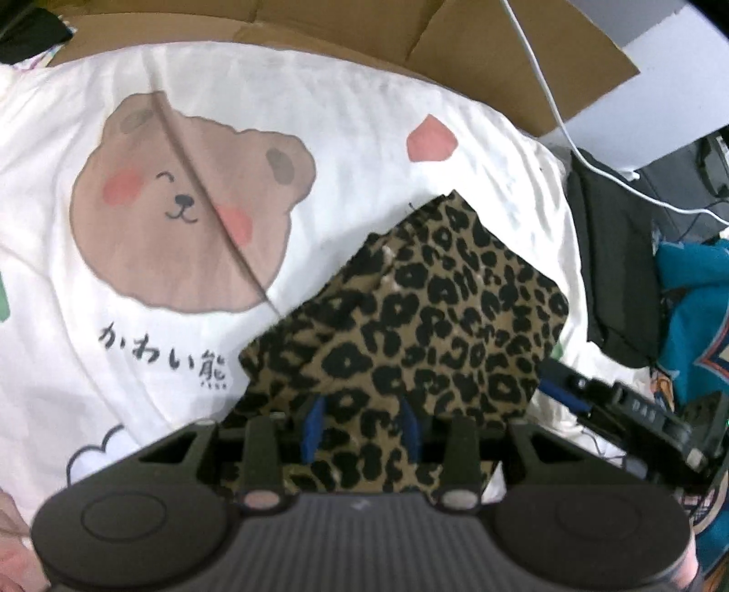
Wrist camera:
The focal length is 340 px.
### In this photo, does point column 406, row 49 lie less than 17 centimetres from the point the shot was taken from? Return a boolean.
False

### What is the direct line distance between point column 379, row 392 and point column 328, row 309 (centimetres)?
Approximately 5.8 centimetres.

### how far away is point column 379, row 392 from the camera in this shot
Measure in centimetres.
Approximately 19.3 centimetres.

